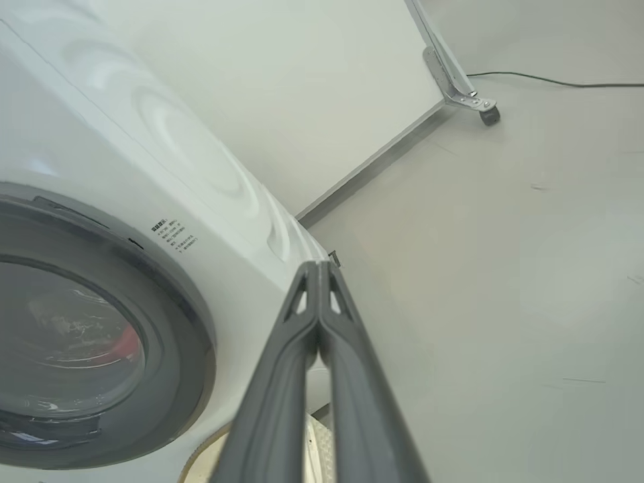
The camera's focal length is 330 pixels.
the spot at (534, 55) range from camera: 1.022 metres.
camera depth of the spot at (68, 162): 0.314 metres.
the spot at (236, 224) to the spot at (402, 237) dist: 0.483 metres.
distance from camera to the spot at (236, 224): 0.462 metres.
straight-line distance the spot at (68, 162) to the spot at (597, 138): 0.876 metres.
the spot at (27, 45) camera distance: 0.287 metres.
